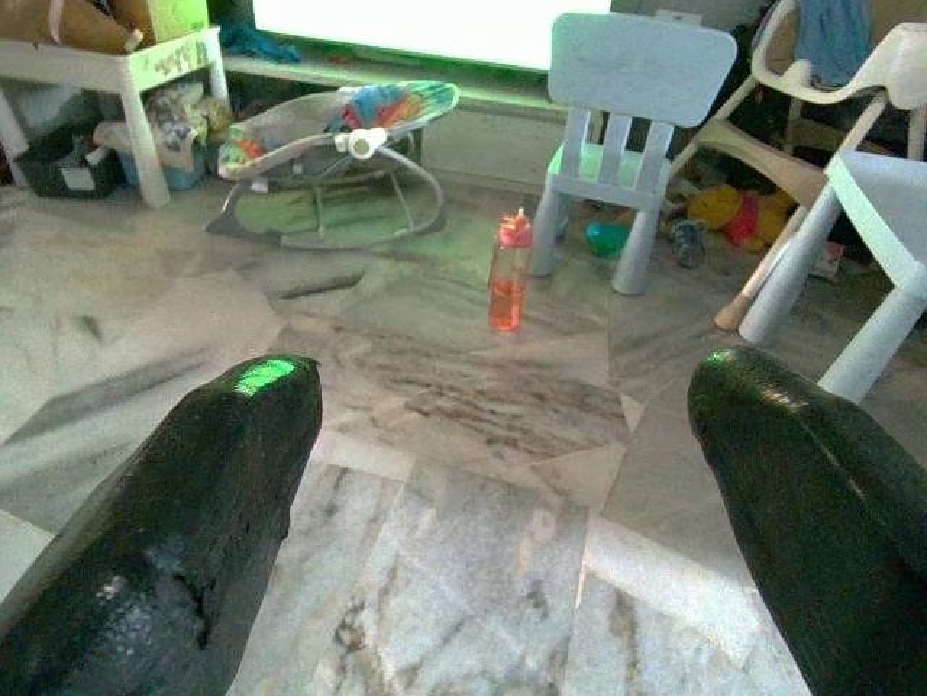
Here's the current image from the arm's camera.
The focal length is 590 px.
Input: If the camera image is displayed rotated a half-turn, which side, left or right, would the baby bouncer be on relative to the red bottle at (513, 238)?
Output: right
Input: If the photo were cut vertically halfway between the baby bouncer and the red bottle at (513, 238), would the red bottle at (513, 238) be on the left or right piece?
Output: right
